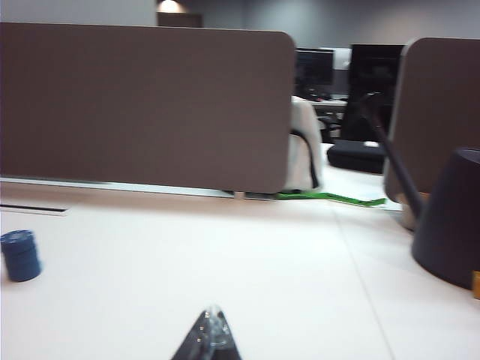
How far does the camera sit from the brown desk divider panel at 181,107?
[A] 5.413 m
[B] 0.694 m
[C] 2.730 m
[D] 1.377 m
[B] 0.694 m
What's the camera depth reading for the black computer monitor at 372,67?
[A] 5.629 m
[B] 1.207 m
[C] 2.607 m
[C] 2.607 m
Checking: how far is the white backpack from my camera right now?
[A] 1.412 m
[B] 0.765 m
[B] 0.765 m
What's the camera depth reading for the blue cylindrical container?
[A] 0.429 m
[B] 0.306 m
[A] 0.429 m
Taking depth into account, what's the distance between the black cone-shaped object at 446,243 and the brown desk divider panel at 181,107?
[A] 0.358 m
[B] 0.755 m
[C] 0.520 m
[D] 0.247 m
[C] 0.520 m
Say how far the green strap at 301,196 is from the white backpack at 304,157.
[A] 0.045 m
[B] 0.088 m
[B] 0.088 m
